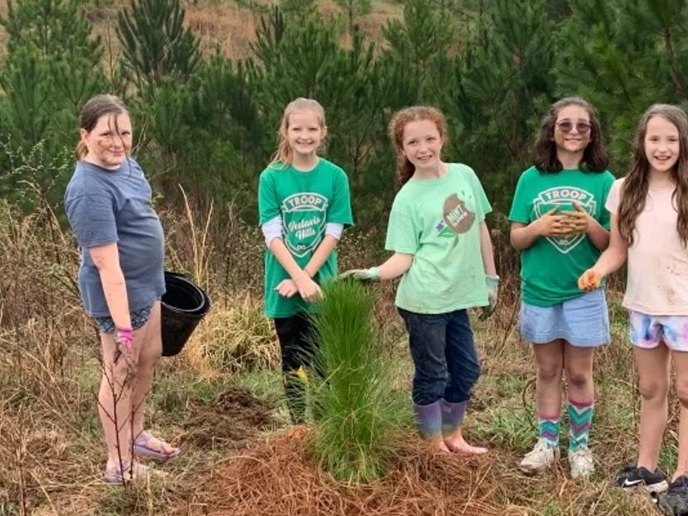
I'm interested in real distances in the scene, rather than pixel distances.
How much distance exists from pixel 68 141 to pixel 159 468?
4990mm

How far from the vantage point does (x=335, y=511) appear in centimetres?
276

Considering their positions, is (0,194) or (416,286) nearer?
(416,286)

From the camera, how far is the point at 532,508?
2931 millimetres

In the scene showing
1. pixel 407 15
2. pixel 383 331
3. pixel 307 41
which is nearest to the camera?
pixel 383 331

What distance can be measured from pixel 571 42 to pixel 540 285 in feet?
11.5

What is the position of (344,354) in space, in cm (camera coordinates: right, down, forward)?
(0, 32, 286)

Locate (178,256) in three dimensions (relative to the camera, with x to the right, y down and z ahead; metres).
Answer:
(-1.26, -0.01, 6.62)

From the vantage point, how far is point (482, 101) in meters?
7.41

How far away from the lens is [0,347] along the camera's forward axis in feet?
13.8

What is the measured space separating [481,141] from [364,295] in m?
4.80

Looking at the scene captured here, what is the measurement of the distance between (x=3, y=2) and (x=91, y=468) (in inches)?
840

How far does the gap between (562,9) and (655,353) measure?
23.3 feet

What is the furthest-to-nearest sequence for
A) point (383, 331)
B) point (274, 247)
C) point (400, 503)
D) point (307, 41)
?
point (307, 41) > point (383, 331) > point (274, 247) > point (400, 503)

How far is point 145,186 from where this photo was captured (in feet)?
10.2

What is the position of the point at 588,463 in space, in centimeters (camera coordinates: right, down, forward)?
(93, 78, 321)

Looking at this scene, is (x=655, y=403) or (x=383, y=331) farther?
(x=383, y=331)

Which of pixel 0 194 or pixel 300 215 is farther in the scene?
pixel 0 194

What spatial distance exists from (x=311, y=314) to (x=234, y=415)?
1026mm

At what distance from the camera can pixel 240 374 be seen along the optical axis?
4.94m

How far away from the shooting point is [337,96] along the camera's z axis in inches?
293

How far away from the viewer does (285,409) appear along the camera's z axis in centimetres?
404

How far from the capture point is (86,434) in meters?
3.76
